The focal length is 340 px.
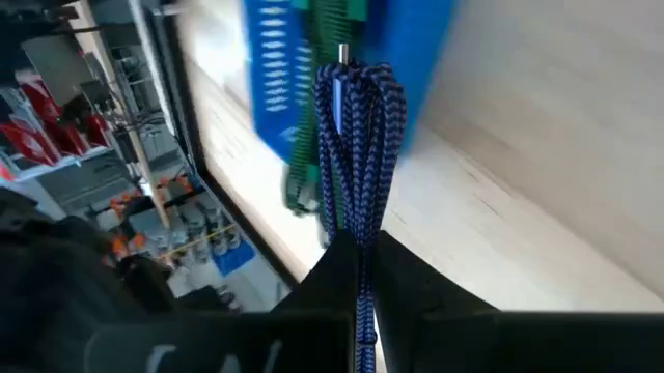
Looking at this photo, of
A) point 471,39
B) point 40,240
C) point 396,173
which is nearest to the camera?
point 40,240

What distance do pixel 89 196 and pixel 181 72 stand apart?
461.5 cm

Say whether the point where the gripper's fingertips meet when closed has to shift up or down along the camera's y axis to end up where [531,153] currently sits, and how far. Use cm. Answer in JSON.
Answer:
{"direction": "up", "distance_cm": 3.7}

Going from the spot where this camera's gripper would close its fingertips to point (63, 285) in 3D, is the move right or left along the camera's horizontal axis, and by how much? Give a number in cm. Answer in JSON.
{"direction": "left", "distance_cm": 11.0}

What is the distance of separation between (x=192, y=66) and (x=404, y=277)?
0.480 meters

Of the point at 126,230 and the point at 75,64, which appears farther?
the point at 126,230

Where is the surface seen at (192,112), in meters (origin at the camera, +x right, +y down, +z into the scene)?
(-0.233, -0.127, 0.548)

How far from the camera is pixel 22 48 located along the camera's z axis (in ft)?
5.152

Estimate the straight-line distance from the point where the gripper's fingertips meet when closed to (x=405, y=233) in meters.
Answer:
0.171

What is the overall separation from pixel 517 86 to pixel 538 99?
0.012 m

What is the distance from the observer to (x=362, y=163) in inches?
3.68

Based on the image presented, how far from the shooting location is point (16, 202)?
0.514ft

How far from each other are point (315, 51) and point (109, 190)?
4.965 m

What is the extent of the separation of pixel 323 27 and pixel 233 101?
0.267 metres

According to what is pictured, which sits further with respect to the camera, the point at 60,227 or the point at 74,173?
the point at 74,173

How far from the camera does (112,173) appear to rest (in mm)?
4407

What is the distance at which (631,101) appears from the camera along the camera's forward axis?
0.129 metres

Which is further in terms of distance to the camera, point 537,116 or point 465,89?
point 465,89

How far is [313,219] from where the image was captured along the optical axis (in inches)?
15.31

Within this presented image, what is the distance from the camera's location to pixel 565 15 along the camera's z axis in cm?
13.2

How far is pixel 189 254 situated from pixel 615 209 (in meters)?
3.261

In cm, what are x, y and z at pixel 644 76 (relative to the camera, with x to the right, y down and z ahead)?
(11.5, -4.2, 12.3)

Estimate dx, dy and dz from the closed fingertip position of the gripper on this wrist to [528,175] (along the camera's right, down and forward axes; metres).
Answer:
(0.091, -0.026, 0.064)

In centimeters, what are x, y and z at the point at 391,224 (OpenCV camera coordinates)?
(4.8, 2.9, 28.1)

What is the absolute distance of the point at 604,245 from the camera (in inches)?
6.32

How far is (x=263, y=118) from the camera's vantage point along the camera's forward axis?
0.257 meters

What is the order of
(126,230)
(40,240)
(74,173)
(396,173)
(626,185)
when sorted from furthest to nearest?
1. (74,173)
2. (126,230)
3. (396,173)
4. (626,185)
5. (40,240)
